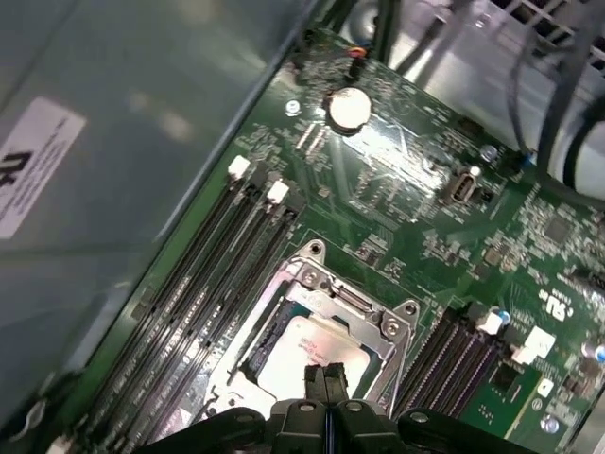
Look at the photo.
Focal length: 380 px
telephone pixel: Can't see any telephone
